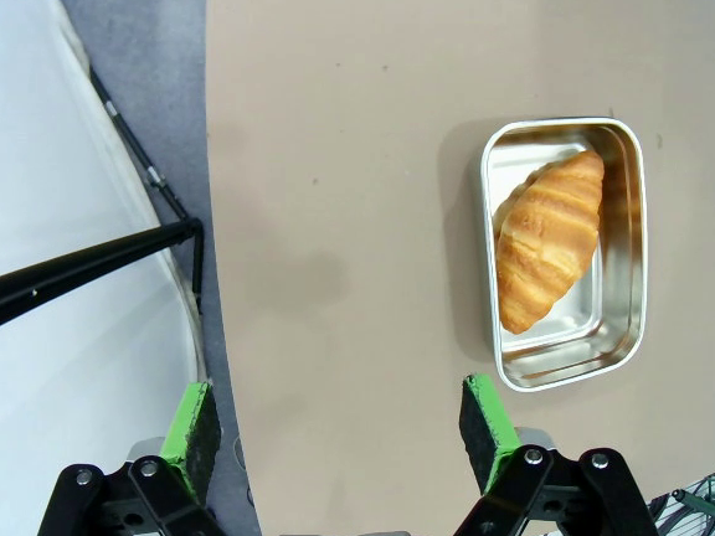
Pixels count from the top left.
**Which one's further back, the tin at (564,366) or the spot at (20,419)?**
the spot at (20,419)

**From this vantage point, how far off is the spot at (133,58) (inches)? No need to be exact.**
approximately 40 inches

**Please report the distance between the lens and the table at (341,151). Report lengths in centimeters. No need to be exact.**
approximately 32 centimeters

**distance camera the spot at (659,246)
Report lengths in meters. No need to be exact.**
approximately 0.35 meters

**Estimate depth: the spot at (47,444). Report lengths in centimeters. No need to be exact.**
approximately 53 centimeters

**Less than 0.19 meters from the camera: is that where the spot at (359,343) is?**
no

